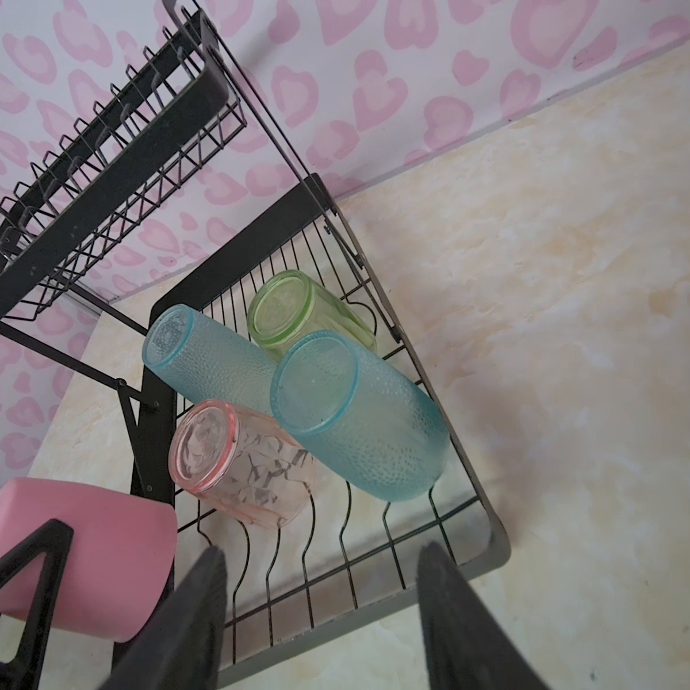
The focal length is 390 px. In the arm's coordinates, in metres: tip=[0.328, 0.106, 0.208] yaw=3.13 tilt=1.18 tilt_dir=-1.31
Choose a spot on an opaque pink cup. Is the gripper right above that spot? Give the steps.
Opaque pink cup: pixel (103, 556)
Going straight down, the gripper lands at: (503, 617)
Offset right in the image ≈ -0.191 m
Offset up in the image ≈ 0.027 m
Image right, in the arm's axes = (cos(yaw), sin(yaw)) = (cos(3.13), sin(3.13)) = (-1.000, 0.012)
Image up, in the arm's axes = (-sin(yaw), cos(yaw)) = (-0.012, -1.000)
Move = offset right × image right + offset up × image up = -0.191 × (-1.000, 0.012) + 0.027 × (-0.012, -1.000) = (0.191, -0.029) m
Target = tip + move = (0.328, 0.106) + (0.191, -0.029) = (0.519, 0.077) m
Distance to move = √(0.191² + (-0.029)²) = 0.193 m
Lined up (within 0.02 m)? 0.193 ≥ 0.02, so no
